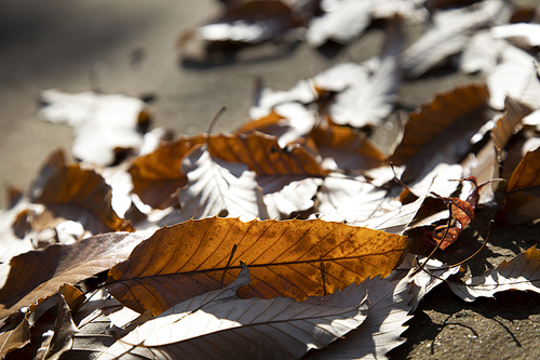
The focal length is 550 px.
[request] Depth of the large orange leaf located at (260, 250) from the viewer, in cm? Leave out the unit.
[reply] 19.6
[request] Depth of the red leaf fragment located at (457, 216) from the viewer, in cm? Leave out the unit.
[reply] 20.9
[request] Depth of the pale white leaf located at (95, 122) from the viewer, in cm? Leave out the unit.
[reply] 35.0
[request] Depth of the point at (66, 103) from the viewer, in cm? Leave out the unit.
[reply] 38.8
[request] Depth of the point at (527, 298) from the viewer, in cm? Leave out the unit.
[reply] 18.9
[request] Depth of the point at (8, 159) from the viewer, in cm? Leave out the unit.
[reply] 36.0
